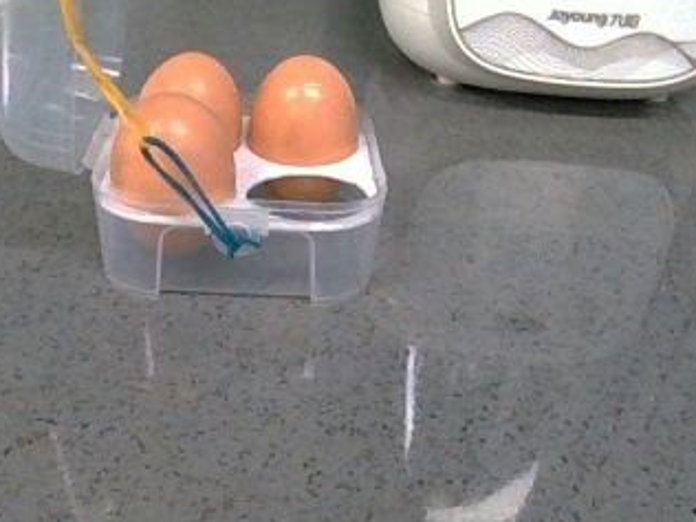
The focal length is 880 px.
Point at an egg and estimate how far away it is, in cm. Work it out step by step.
Location: (197, 75)
Endpoints: (158, 66), (240, 109)
Apparent span = √((240 − 158)² + (109 − 66)²) = 93 px
Real span ≈ 3.4 cm
Depth = focal length × real span / apparent span = 880 × 3.4 / 93 = 32.2 cm
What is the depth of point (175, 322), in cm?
28.9
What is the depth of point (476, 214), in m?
0.371
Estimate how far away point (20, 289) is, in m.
0.301
